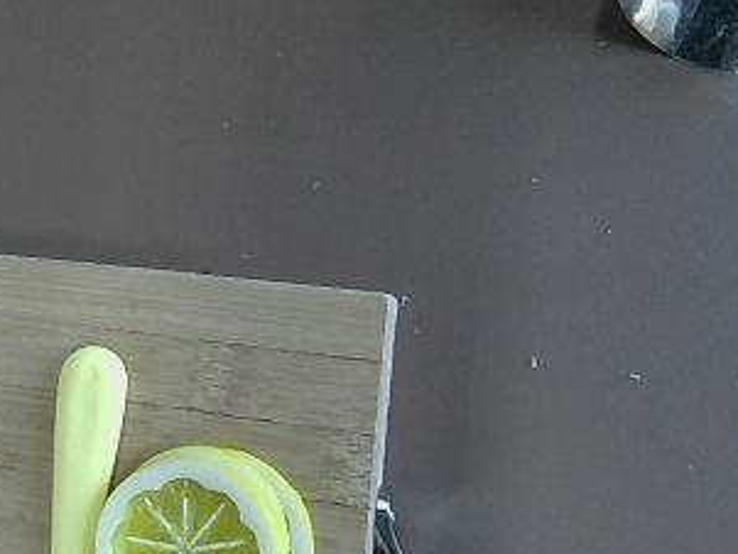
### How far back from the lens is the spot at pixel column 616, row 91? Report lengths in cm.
about 35.2 cm

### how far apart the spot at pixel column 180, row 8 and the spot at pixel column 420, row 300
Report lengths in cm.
about 12.5 cm

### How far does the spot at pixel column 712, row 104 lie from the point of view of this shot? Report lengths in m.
about 0.348 m

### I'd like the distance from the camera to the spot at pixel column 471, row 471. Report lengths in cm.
about 35.7 cm

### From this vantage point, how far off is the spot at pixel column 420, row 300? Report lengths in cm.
about 36.0 cm

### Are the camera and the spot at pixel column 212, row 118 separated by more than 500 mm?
nope

